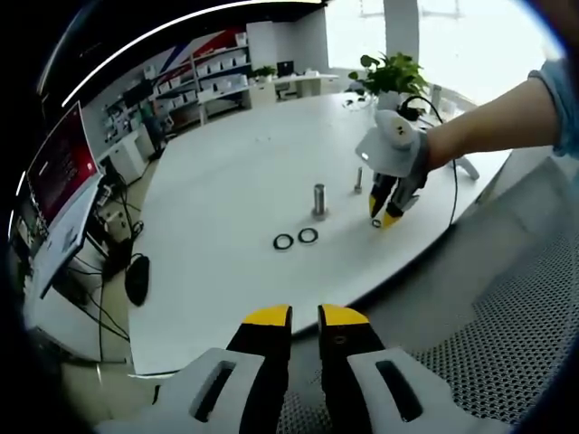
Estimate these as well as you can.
(1) Is the potted plant seen at x=393, y=71 nearer to the camera than the bench seen at x=226, y=208, or the other way round?
(A) the bench (B) the potted plant
Solution: A
(2) The point at x=174, y=284 — depth?
(A) 0.278 metres (B) 1.251 metres (C) 0.590 metres
Solution: A
(3) Which sits closer to the camera, the point at x=209, y=310 or the point at x=333, y=88, in this frame?
(A) the point at x=209, y=310 (B) the point at x=333, y=88
Solution: A
(4) Depth estimate for the point at x=407, y=310, please.
(A) 0.393 metres (B) 0.223 metres
Solution: B
(5) The bench seen at x=226, y=208 is how far from the potted plant seen at x=393, y=71?
(A) 1.899 metres (B) 1.347 metres (C) 0.955 metres
Solution: C
(6) So is the point at x=247, y=114 further from the camera than 0.41 metres, would you say?
(A) Yes (B) No
Solution: A
(7) Find the depth of the point at x=243, y=213.
(A) 0.592 metres (B) 0.382 metres
Solution: B
(8) How much distance separates the camera from the point at x=297, y=377?
(A) 0.180 metres (B) 0.112 metres
Solution: A
